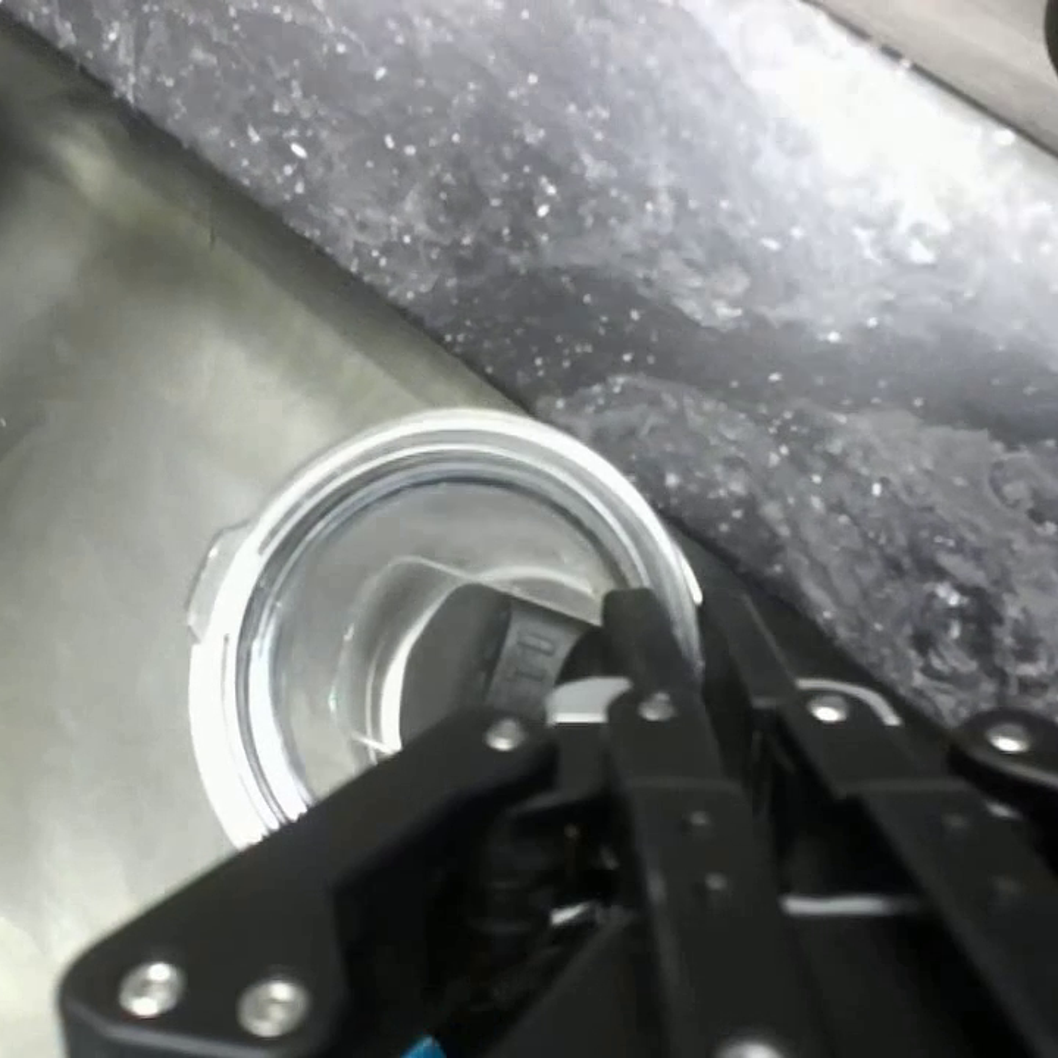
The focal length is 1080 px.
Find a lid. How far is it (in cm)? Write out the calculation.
Location: (457, 504)
Edge pixels: (190, 685), (646, 502)
Size in pixels = √((646 − 190)² + (685 − 502)²) = 491 px
Physical size ≈ 8.6 cm
Distance from the camera = focal length × physical size / size in pixels = 1080 × 8.6 / 491 = 18.9 cm
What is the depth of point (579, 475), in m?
0.176
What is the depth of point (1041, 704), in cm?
16.6
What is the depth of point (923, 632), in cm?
17.0
